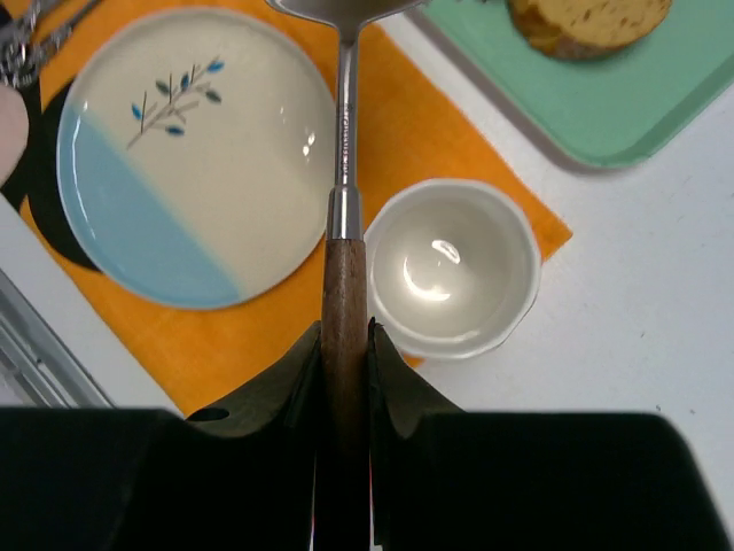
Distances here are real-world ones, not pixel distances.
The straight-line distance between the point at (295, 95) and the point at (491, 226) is 180 millimeters.
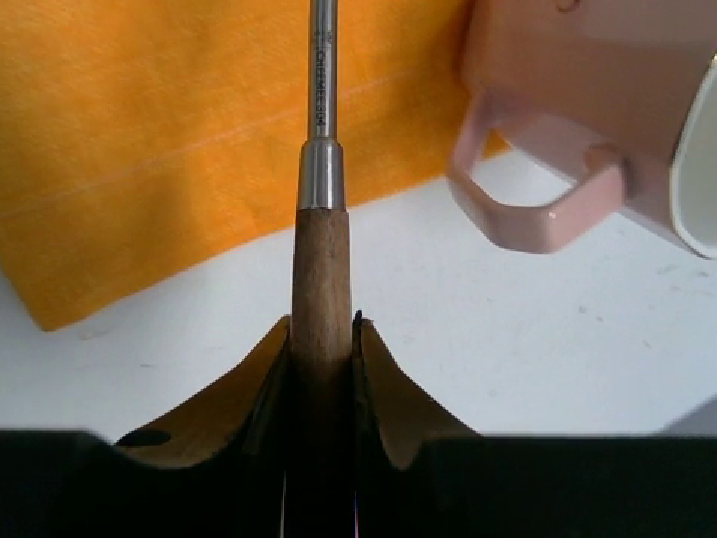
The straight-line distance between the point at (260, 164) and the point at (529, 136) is 92 millimeters.
